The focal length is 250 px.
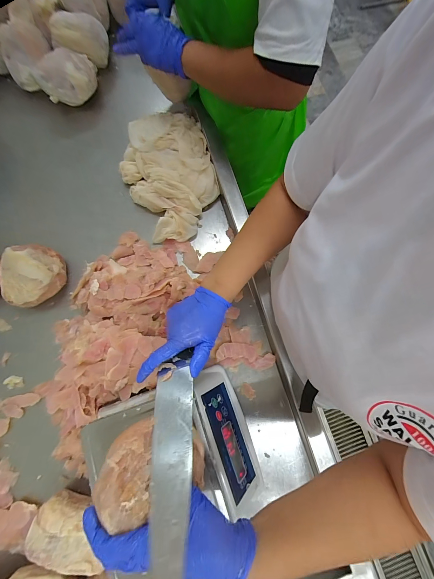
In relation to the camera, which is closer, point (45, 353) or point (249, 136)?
point (45, 353)

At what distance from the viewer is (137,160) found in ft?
1.992

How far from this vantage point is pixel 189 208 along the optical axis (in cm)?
57.1

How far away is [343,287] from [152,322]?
403 mm

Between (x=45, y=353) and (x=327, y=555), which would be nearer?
(x=327, y=555)

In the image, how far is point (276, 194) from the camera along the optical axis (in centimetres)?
37.9

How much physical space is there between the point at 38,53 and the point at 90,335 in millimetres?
747

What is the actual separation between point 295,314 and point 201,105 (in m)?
0.589

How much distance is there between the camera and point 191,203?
0.569 meters

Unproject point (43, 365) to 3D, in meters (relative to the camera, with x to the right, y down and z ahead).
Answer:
(-0.370, 0.163, 0.535)

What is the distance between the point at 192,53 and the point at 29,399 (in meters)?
0.734

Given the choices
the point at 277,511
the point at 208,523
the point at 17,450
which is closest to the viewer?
the point at 208,523

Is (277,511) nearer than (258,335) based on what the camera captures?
Yes

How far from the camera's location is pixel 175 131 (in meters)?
0.589

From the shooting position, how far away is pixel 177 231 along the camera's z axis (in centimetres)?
56.4

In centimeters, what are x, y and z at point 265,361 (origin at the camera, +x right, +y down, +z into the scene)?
(10.1, 14.9, 51.4)

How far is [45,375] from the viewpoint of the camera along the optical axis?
52.7cm

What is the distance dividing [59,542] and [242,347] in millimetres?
423

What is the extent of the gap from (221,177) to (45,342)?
53.3cm

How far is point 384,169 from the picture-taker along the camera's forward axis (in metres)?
0.193

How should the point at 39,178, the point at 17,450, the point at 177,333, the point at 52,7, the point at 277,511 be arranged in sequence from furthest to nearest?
the point at 52,7, the point at 39,178, the point at 17,450, the point at 177,333, the point at 277,511

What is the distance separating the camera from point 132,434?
0.284 meters

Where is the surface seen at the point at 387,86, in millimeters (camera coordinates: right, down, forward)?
(127, -150, 184)
